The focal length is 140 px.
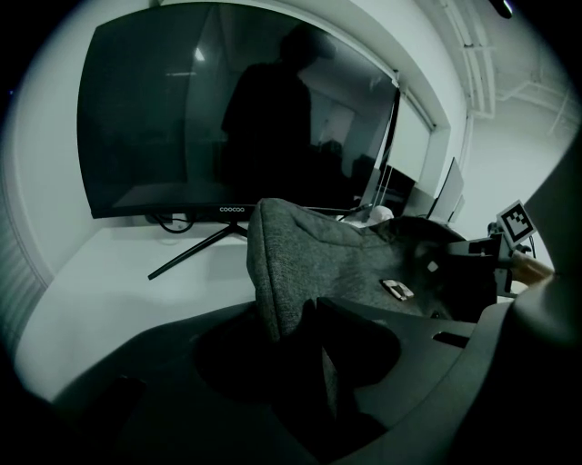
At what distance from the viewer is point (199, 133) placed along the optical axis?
0.148 meters

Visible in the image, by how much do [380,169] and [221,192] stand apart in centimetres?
100.5

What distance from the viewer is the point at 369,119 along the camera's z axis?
0.214 meters

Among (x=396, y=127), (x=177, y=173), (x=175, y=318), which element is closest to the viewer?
(x=175, y=318)

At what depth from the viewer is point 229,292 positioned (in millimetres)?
204

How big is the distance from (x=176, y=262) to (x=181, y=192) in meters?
0.139

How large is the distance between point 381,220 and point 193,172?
17.77 inches

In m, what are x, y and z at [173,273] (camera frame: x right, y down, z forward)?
(-0.221, 0.076, 0.203)

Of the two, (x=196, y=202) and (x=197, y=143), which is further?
(x=196, y=202)

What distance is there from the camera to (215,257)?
261 mm

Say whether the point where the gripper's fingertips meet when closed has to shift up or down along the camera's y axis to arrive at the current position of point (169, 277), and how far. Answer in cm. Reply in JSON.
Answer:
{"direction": "down", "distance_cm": 2.7}

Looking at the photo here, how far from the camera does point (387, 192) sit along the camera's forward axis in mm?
968

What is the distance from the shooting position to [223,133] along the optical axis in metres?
0.161

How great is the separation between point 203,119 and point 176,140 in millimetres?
49

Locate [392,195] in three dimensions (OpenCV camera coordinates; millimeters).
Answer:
(857, -322, 1012)

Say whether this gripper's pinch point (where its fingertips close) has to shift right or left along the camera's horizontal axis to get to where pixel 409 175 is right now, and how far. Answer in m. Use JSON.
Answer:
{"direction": "right", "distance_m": 1.051}

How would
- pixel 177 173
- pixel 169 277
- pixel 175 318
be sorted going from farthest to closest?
pixel 169 277 > pixel 177 173 > pixel 175 318

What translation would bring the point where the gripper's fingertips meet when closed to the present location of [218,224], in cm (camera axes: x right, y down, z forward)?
(-21.3, -7.7, 24.6)

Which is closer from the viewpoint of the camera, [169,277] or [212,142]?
[212,142]

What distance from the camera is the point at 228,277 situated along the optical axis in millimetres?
229

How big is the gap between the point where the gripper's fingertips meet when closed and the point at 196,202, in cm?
22.5

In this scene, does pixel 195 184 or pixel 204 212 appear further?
pixel 204 212

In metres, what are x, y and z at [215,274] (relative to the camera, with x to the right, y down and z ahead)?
(-0.140, 0.076, 0.228)

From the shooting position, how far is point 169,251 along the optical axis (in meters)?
0.243

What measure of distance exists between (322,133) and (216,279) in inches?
12.55

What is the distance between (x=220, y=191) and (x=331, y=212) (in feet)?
0.805

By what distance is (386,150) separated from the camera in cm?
74.1
